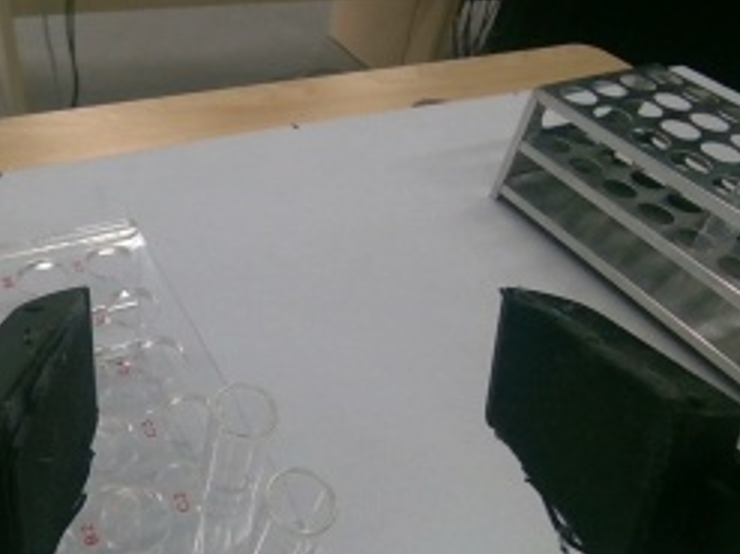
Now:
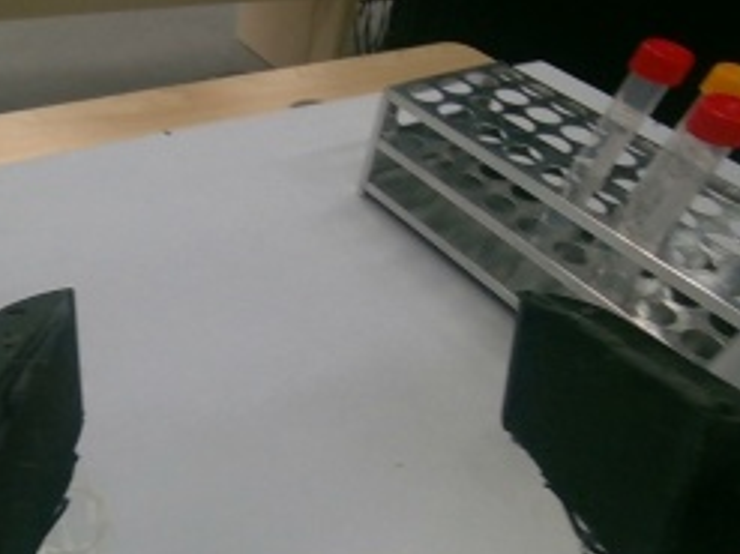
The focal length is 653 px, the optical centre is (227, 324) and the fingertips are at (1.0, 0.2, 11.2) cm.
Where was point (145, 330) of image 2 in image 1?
[286, 322]
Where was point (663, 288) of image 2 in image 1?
out of view
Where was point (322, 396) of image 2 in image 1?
[461, 400]
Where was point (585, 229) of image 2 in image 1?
out of view
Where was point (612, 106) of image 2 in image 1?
out of view
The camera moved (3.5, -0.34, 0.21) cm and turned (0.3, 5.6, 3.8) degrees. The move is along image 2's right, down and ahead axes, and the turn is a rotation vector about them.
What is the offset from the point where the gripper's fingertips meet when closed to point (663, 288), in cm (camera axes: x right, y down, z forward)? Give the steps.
Match in image 1: out of view, so can't triangulate
Estimated depth ≈ 28.5 cm
Right of the camera ≈ 19.2 cm
Down from the camera ≈ -1.6 cm
Offset = (right, down, depth) − fingertips = (19.2, -1.6, 28.5) − (1.0, 0.2, 11.2) = (18.2, -1.8, 17.3) cm
Between the fingers? no
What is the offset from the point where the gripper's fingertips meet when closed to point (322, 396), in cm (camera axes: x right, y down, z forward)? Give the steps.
Match in image 1: (461, 400)
Lens distortion: small
With the camera's turn undone = (461, 400) rotated by (-0.3, -5.6, -3.8) degrees = (396, 388)
Parallax in x = 396 − 322 = 74 px
Pixels from centre = 396 − 227 = 169 px
Depth = (focal length × move right − pixels from centre × move ahead) / parallax = (653 × 3.5 − 169 × 0.21) / 74 = (2285.5 − 35.49) / 74 = 2250.01 / 74 = 30.4 cm
Right of the camera = (x − centre x) × depth / focal length = (322 − 227) × 30.4 / 653 = 4.4 cm
Down from the camera = (y − centre y) × depth / focal length = (396 − 324) × 30.4 / 653 = 3.4 cm
Offset = (right, down, depth) − fingertips = (4.4, 3.4, 30.4) − (1.0, 0.2, 11.2) = (3.4, 3.2, 19.2) cm
Between the fingers? no
